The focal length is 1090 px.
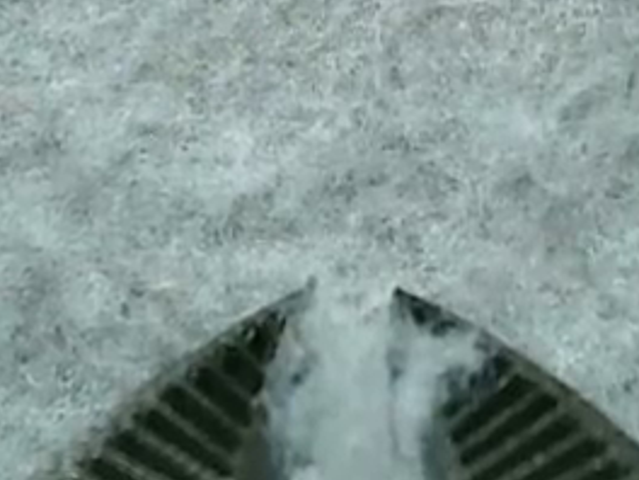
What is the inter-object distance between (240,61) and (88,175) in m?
0.032

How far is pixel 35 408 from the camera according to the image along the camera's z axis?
0.173 m

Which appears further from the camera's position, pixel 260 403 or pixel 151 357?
pixel 151 357

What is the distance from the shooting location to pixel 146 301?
0.177m

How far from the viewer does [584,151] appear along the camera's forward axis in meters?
0.178

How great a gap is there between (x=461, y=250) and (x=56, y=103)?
0.075m

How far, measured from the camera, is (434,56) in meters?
0.187

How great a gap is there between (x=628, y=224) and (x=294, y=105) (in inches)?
2.33

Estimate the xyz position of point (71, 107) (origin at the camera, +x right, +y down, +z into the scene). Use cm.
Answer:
(-4.3, -2.3, 19.1)

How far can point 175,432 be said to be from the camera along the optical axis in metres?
0.111

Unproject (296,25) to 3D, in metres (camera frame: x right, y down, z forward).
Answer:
(-0.004, -0.038, 0.192)

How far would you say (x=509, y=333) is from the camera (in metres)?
0.170

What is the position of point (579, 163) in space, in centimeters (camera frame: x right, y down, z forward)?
(4.3, -1.2, 17.7)

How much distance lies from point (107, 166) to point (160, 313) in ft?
0.093

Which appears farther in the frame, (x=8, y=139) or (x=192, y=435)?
(x=8, y=139)

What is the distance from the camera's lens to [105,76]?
0.633ft

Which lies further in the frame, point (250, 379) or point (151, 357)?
point (151, 357)

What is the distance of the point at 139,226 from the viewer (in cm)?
18.2

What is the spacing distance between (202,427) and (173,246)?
2.83 inches

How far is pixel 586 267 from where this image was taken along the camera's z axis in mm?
171

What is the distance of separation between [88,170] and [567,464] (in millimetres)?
109
